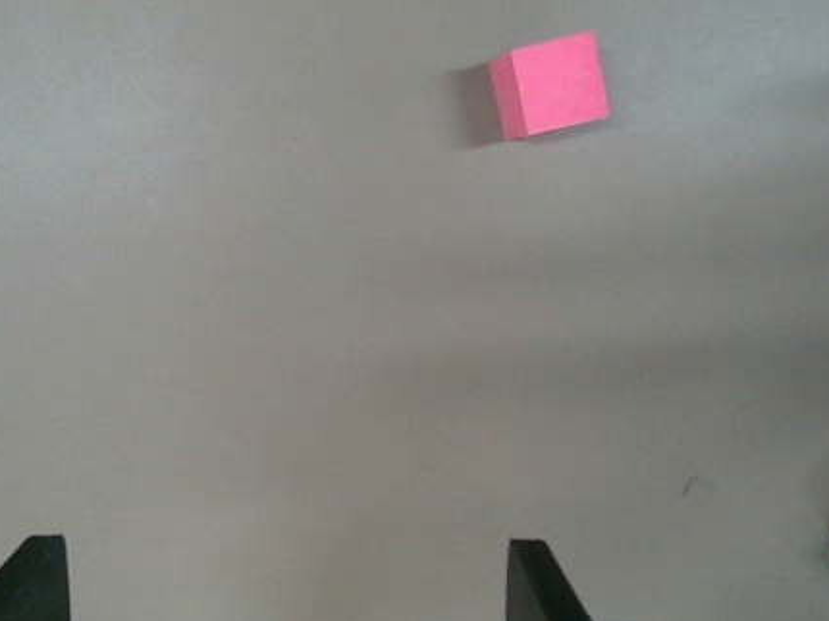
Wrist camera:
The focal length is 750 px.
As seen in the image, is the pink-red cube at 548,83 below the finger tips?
No.
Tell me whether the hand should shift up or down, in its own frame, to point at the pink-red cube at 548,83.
Up.
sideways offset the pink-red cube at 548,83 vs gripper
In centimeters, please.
Right by 15.7 cm.
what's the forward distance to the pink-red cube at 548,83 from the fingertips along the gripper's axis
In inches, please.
14.4 in.
